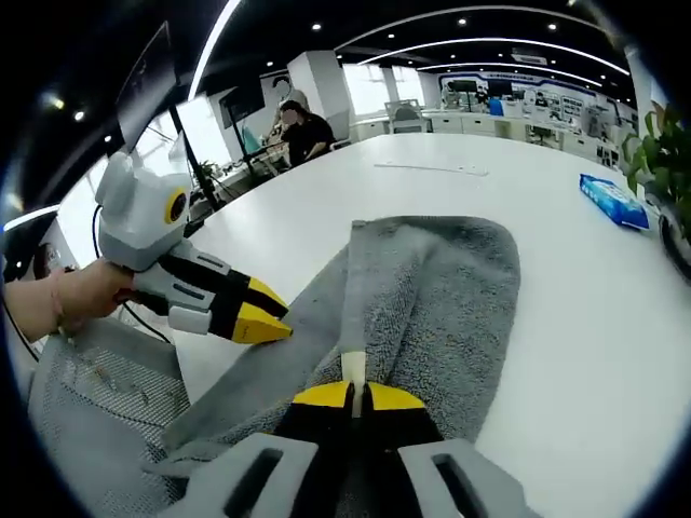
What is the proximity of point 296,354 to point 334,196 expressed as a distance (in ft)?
1.131

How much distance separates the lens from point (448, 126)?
6.758 feet

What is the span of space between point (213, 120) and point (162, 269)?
4.420 metres

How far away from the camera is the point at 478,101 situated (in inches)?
139.12

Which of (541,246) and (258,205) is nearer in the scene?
(541,246)

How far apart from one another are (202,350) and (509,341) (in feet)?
0.928

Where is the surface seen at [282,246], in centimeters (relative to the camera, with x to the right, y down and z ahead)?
(-10.4, -4.1, 31.9)

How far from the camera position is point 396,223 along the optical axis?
0.213 metres

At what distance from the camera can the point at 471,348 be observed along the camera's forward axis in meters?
0.121

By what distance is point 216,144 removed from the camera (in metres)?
2.970

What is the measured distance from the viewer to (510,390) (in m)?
0.106

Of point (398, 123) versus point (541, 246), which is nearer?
point (541, 246)

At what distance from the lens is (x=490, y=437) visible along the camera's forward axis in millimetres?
88

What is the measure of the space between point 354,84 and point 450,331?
568.8 centimetres

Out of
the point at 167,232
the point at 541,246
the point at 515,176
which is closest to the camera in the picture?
the point at 167,232

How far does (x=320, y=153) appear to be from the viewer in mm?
1932

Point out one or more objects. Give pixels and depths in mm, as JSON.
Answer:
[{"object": "towel", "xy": [454, 291], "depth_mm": 152}]

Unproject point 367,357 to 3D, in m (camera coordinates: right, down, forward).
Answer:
(0.008, 0.046, 0.121)
